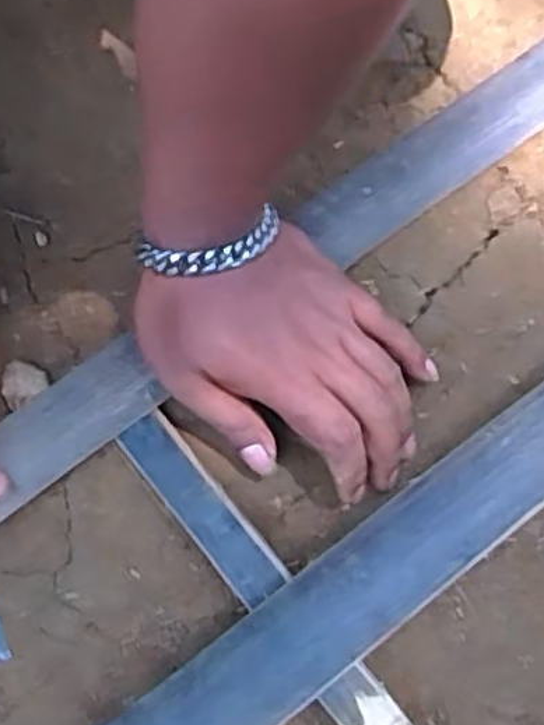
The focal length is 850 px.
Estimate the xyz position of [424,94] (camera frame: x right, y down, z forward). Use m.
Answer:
(0.086, -0.151, 0.499)

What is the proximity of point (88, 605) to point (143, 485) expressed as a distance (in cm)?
6.5

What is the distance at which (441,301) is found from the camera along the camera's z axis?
46.5 cm

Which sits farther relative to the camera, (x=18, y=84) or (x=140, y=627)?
(x=18, y=84)

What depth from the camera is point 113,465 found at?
428 millimetres

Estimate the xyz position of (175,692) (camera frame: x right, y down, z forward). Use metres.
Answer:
(-0.042, 0.142, 0.357)

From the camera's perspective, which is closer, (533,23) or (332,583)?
(332,583)

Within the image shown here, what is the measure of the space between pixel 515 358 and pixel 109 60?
0.285 m

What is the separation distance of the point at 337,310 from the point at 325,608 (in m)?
0.142

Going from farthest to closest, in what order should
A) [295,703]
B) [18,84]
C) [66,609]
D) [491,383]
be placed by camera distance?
[18,84] → [491,383] → [66,609] → [295,703]

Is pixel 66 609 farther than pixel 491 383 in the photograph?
No

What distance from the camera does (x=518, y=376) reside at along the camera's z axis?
458 mm

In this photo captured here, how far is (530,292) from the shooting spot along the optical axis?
0.471m

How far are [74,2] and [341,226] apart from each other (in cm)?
22.0

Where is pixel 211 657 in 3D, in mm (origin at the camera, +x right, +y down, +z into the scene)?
(-26, 130, 364)

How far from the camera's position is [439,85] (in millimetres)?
500

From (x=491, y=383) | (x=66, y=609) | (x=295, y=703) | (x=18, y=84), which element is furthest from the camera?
(x=18, y=84)

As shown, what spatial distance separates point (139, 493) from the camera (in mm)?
421

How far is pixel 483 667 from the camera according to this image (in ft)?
1.377

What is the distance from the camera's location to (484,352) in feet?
1.507

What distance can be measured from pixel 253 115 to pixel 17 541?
0.241 m

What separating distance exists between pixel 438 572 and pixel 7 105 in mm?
349

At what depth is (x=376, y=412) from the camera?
0.406m
